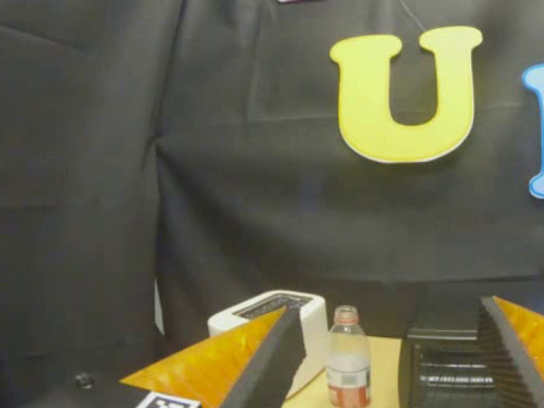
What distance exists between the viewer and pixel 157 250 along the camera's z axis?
109.3 centimetres

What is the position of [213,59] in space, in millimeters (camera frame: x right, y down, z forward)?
(-183, -448, 1025)

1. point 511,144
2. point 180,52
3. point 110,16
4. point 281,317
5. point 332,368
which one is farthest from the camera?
point 180,52

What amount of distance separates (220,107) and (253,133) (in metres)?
0.131

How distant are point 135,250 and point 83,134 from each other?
1.103 feet

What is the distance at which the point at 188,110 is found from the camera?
102.2cm

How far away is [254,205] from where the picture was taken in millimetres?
950

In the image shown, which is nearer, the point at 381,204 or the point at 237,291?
the point at 381,204

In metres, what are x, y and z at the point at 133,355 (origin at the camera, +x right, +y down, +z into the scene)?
(-0.385, 0.454, 0.908)

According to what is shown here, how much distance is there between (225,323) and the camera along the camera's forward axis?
2.010 feet

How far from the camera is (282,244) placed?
924 millimetres

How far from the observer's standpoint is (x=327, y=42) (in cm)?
89.2

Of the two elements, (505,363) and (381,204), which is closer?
(505,363)

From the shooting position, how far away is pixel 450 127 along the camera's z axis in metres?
0.737

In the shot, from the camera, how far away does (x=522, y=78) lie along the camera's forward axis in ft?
2.176

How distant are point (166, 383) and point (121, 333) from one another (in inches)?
36.20

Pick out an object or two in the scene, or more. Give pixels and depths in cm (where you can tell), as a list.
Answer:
- white toaster [314,334]: 70.7 cm
- small clear bottle [348,378]

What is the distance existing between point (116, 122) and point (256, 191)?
15.87 inches
